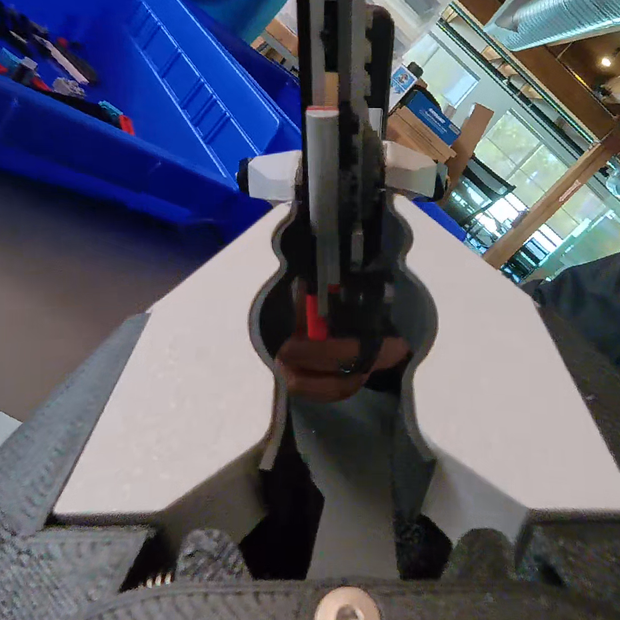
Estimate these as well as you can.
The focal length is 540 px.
Operator: Please report the distance between the lens and the surface at (567, 375).
[A] 15 centimetres
[B] 8 centimetres
Robot: [B]
Operator: Need depth of the surface at (129, 279) from the camera.
[A] 29 centimetres
[B] 44 centimetres
[C] 103 centimetres
[D] 68 centimetres
Robot: [A]
Operator: Estimate the real-world distance between the surface at (171, 438) and the surface at (567, 375). (Unit: cm)
Robot: 6 centimetres.
